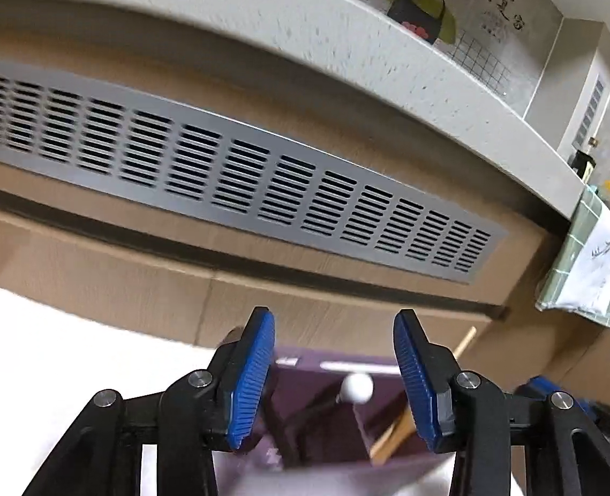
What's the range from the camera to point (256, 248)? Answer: 27.0 centimetres.
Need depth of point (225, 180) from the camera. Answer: 23.3 centimetres.
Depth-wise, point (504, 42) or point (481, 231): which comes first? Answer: Point (481, 231).
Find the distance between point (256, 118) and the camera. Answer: 21.6 centimetres.
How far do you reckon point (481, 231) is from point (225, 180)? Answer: 26.8 centimetres.
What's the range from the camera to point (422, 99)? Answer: 20.8 centimetres.
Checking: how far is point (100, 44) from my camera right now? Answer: 15.9 centimetres.
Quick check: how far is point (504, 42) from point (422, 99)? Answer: 90.9 centimetres.
